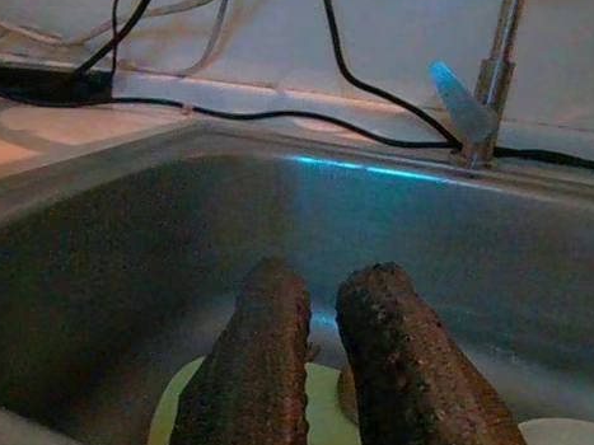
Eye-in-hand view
Q1. At what distance from the camera does point column 366, row 131 appear?
A1. Point column 366, row 131 appears at a camera distance of 50.0 cm.

Q2. Quick one: depth of point column 286, row 426?
A2. Along the camera's viewing axis, point column 286, row 426 is 6.0 cm out.

Q3. Tell me the distance from the viewpoint to point column 185, row 8.
A3. Looking through the camera, point column 185, row 8 is about 52.5 cm away.

Q4. How far does the camera sit from point column 187, row 32?
A4. From the lens, point column 187, row 32 is about 54.5 cm away.

